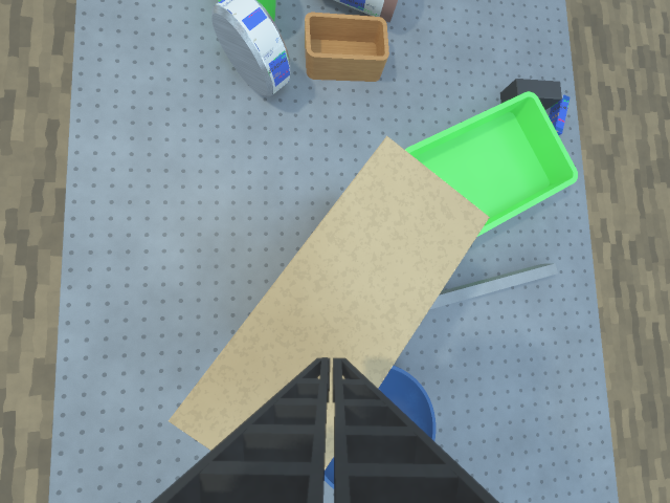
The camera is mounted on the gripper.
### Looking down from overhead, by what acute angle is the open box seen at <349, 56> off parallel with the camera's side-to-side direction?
about 3 deg

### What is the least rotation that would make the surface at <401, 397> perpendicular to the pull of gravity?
about 44 deg

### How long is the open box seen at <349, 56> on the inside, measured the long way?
about 0.087 metres

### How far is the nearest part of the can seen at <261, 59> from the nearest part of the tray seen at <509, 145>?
about 0.150 metres

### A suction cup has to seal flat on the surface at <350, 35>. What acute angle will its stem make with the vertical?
about 90 deg

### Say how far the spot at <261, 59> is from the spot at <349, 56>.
about 0.108 metres

